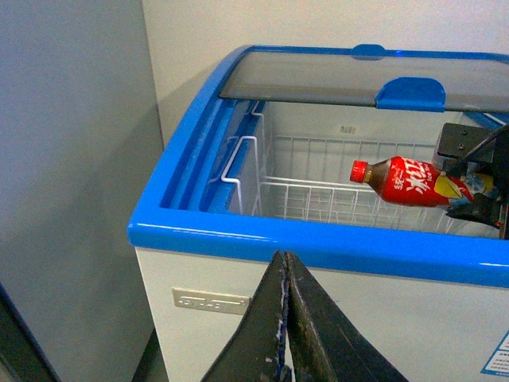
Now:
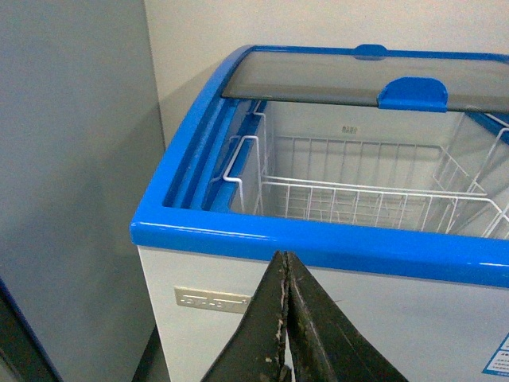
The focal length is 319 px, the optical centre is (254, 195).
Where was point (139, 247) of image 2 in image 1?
[137, 248]
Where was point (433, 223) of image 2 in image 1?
[432, 223]
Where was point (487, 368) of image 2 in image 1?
[486, 368]
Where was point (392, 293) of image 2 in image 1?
[391, 293]
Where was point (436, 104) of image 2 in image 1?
[433, 104]
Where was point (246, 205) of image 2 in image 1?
[244, 206]
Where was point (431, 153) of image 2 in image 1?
[430, 152]
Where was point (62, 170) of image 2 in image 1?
[60, 171]
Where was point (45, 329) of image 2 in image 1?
[43, 331]
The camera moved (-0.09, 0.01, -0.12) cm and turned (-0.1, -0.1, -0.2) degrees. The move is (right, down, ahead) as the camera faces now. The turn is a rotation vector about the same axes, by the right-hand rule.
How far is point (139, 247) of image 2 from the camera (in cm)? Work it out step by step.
Same point in image 1: (137, 248)
Lens distortion: small
Corrected for the turn = (137, 248) rotated by (0.1, 0.1, 0.2) degrees = (137, 247)
Parallax in x = 137 - 139 = -2 px, too small to triangulate
Depth by eye ≈ 26.1 cm
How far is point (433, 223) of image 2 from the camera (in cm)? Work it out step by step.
Same point in image 1: (432, 223)
Lens distortion: small
Corrected for the turn = (432, 223) rotated by (0.1, 0.1, 0.2) degrees = (433, 223)
Parallax in x = 433 - 433 = 0 px, too small to triangulate
Depth by eye ≈ 64.2 cm
